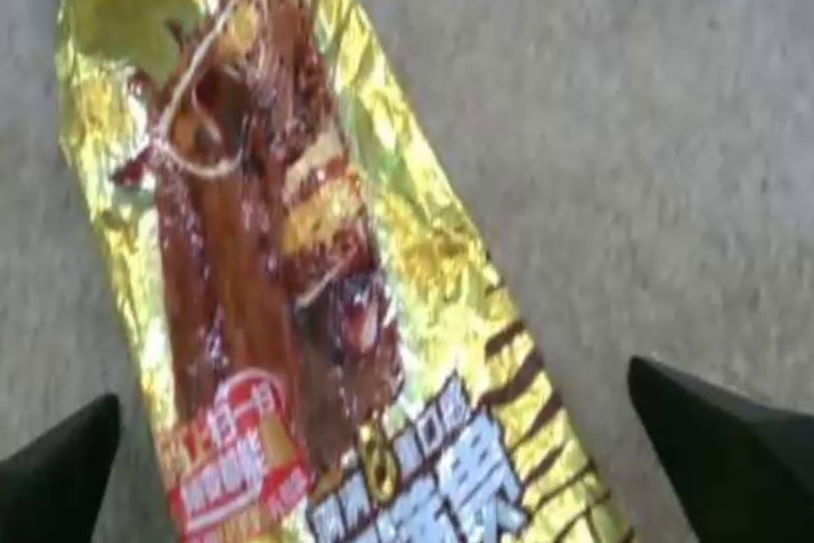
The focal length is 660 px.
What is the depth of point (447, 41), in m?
0.161
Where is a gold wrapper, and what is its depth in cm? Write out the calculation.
Pixel: (325, 382)
Endpoints: (143, 386), (487, 251)
Apparent size = √((487 - 143)² + (386 - 251)²) = 370 px
Real size ≈ 6.8 cm
Distance from the camera = focal length · real size / apparent size = 660 · 6.8 / 370 = 12.1 cm
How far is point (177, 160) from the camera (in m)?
0.133
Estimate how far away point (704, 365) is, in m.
0.135
